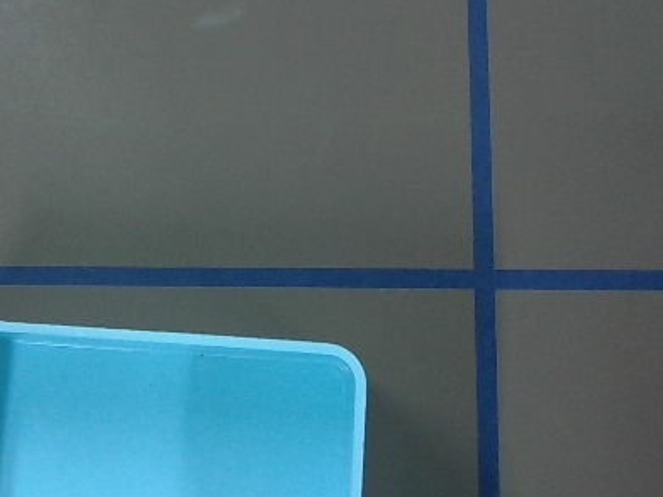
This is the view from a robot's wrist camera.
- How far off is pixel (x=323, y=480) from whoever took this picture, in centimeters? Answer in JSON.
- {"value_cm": 40.2}
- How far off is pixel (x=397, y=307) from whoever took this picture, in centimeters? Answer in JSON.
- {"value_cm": 41.0}
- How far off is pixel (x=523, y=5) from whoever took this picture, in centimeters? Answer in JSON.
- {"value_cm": 41.9}
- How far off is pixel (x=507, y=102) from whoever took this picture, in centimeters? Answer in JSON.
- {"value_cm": 41.5}
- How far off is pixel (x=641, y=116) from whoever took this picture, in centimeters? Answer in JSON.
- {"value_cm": 40.9}
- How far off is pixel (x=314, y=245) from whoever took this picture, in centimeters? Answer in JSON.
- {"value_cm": 41.6}
